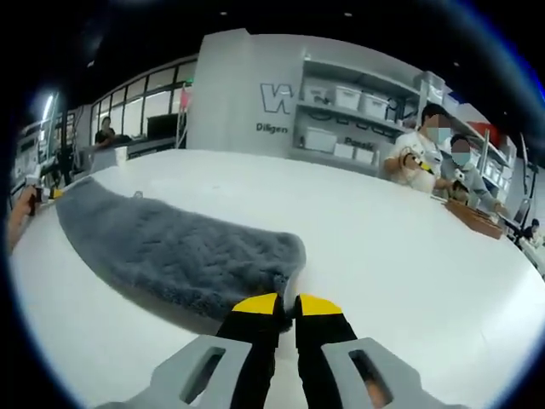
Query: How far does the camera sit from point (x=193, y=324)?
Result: 11.2 centimetres
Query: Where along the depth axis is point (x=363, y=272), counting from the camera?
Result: 20.3 centimetres
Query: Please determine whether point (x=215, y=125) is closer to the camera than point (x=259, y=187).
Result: no
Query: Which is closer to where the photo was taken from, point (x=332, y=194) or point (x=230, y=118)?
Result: point (x=332, y=194)
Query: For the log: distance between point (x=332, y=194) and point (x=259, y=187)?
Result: 19.5 centimetres
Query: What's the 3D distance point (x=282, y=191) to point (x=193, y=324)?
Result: 36.6 centimetres
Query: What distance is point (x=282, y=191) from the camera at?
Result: 44.2 centimetres
